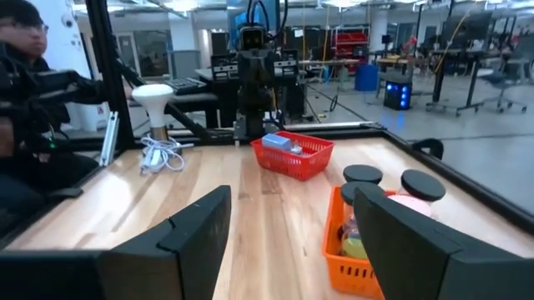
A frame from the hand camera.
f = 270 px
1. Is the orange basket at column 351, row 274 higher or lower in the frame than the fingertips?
In the frame, the orange basket at column 351, row 274 appears lower than the fingertips.
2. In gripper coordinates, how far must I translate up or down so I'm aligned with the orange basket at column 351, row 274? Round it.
Move 15 centimetres down.
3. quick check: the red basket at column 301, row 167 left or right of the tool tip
Right.
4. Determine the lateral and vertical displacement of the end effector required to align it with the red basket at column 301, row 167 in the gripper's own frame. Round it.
Move the gripper 6 centimetres right and 16 centimetres down.
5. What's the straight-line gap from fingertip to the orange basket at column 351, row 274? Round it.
My estimate: 21 centimetres.
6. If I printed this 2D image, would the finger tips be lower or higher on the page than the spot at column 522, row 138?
The finger tips are lower in the 2D image.
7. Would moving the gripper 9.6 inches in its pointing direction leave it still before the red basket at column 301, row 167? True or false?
True
